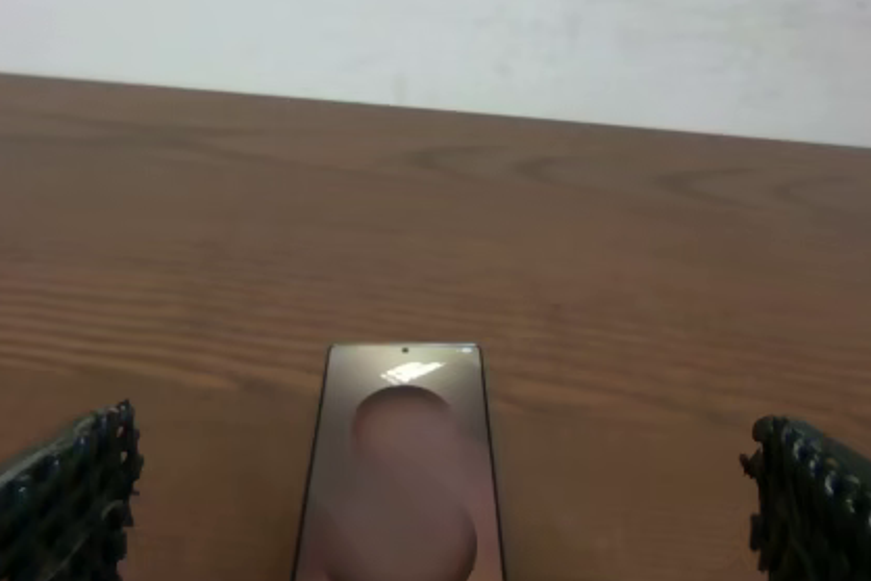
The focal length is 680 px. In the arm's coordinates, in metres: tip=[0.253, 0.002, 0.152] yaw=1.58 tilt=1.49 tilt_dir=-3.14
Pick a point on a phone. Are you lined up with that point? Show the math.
Phone: at (399, 521)
Where the gripper would land if lowered straight down: below the image
Gap right in the image ≈ -0.010 m
Gap up in the image ≈ 0.099 m
Image right, in the arm's axes = (cos(yaw), sin(yaw)) = (cos(1.58), sin(1.58)) = (-0.009, 1.000)
Image up, in the arm's axes = (-sin(yaw), cos(yaw)) = (-1.000, -0.009)
Move = gap right * image right + gap up * image up = -0.010 * (-0.009, 1.000) + 0.099 * (-1.000, -0.009) = (-0.099, -0.011) m
Target = tip + move = (0.253, 0.002) + (-0.099, -0.011) = (0.154, -0.009) m
Length of the move = sqrt((-0.099)^2 + (-0.011)^2) = 0.100 m
Lined up (within 0.02 m)? 0.100 >= 0.02, so no
